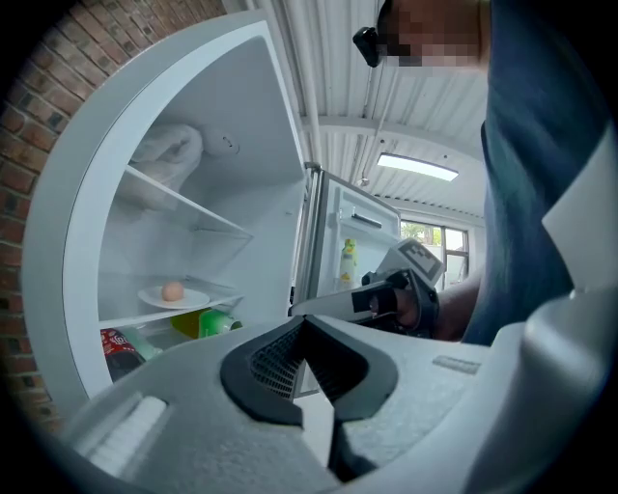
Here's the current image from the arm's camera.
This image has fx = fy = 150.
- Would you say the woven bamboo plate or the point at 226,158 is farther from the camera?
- I can't find the woven bamboo plate in this picture.
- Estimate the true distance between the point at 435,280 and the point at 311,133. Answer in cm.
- It comes to 173.6 cm.
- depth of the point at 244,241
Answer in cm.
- It's about 46.1 cm away.
